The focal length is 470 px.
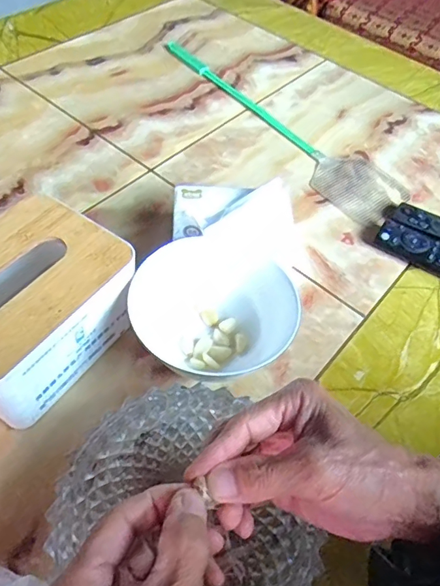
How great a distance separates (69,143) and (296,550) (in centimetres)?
52.5

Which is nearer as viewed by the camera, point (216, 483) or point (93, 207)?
point (216, 483)

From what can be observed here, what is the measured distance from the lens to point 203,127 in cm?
65.5

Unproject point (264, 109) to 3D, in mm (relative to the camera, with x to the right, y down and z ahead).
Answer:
(64, -266, 680)

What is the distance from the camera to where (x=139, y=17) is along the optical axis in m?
0.806

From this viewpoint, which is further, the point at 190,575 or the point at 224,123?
the point at 224,123

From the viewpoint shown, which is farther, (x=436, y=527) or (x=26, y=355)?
(x=26, y=355)

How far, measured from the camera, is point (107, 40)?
77.0 centimetres

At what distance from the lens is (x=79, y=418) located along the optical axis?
399 mm

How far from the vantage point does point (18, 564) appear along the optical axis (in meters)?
0.329

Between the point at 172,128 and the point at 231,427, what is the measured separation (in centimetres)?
48.8

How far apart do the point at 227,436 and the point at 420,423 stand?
0.231m

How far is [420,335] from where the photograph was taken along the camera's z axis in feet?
1.571

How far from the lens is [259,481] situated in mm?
253

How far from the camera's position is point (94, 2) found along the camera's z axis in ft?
2.766

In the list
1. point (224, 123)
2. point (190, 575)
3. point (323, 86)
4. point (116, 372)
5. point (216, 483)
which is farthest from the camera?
point (323, 86)

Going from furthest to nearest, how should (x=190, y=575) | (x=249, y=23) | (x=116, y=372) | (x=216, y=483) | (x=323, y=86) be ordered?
(x=249, y=23) > (x=323, y=86) > (x=116, y=372) > (x=216, y=483) > (x=190, y=575)

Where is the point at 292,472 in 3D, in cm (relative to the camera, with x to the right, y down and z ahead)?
(3.8, 9.6, 25.1)

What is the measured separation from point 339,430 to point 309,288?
0.821 feet

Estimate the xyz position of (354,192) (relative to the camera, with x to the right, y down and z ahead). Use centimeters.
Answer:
(17.1, -12.9, 60.0)

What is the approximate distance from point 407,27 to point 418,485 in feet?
3.789

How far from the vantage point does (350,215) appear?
573 millimetres

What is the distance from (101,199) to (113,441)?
29.8 centimetres
